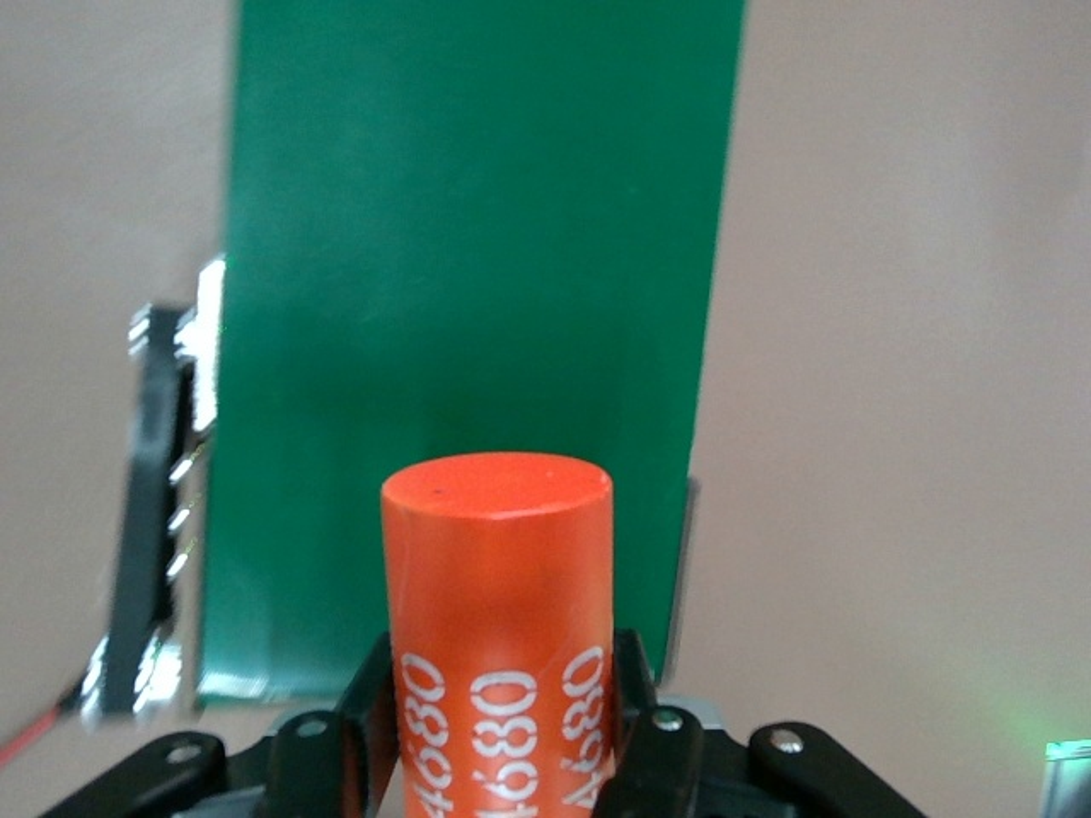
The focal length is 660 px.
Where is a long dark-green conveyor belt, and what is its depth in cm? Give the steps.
Location: (478, 258)
Edge pixels: (221, 334), (703, 366)
Size in the image = √((703 − 221)² + (366 − 334)²) = 483 px
True size ≈ 14.7 cm
Depth = focal length × true size ÷ size in the image = 660 × 14.7 ÷ 483 = 20.1 cm
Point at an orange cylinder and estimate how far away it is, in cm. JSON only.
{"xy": [496, 599], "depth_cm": 11.6}
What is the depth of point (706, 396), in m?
0.305
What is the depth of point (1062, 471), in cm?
37.5
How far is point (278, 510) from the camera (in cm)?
19.3
